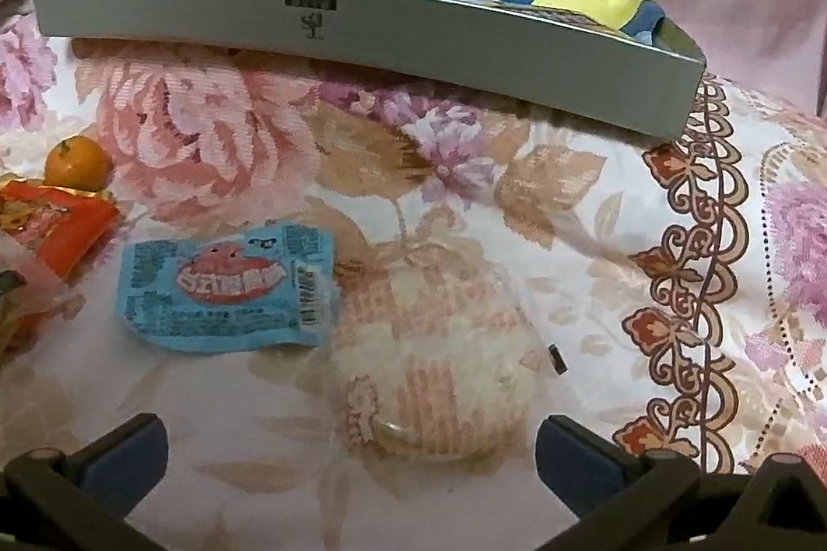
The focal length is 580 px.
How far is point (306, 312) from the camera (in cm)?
21.9
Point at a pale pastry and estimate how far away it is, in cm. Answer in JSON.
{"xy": [435, 363], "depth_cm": 18.8}
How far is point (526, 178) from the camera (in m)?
0.23
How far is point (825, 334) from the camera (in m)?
0.19
